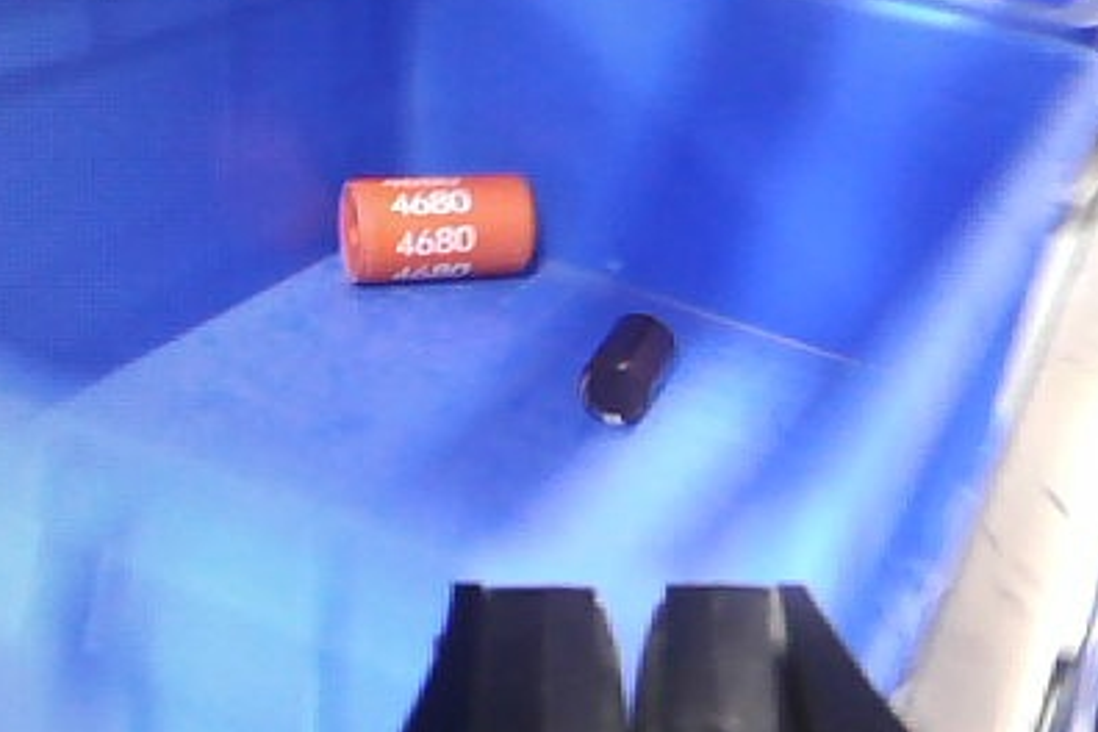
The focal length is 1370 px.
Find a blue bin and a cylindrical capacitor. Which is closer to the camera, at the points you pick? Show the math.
Blue bin: at (76, 106), depth ≈ 45.4 cm
Cylindrical capacitor: at (630, 372), depth ≈ 53.2 cm
Comparison: 45.4 < 53.2
Closer: blue bin
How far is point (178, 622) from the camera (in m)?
0.218
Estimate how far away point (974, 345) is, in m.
0.299
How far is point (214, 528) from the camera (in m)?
0.204
